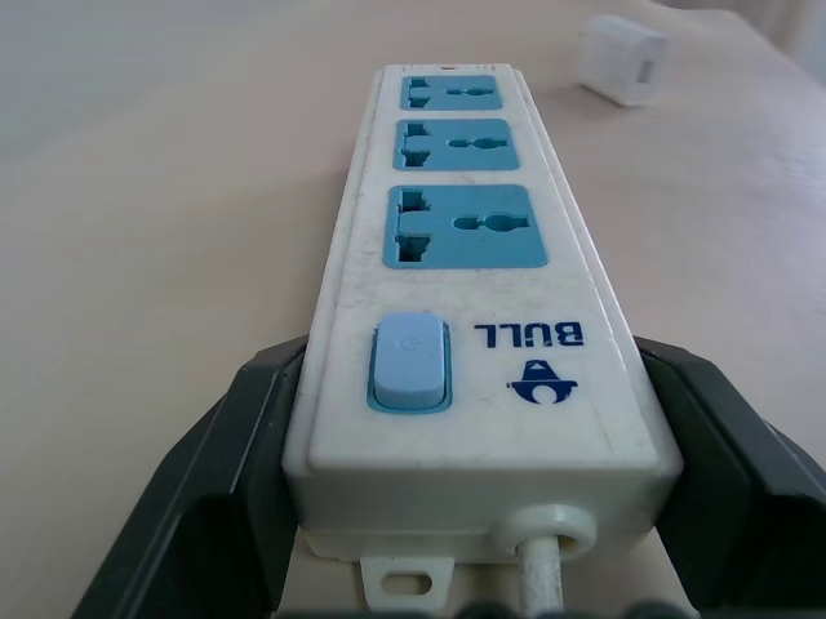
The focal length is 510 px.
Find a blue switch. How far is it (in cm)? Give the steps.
Pixel: (409, 361)
Edges: (371, 362), (448, 362)
Apparent span = 448 - 371 = 77 px
Actual span ≈ 1.2 cm
Depth = focal length · actual span / apparent span = 510 · 1.2 / 77 = 7.9 cm
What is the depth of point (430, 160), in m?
0.133
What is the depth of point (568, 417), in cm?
7.3
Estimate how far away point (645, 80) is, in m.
0.267
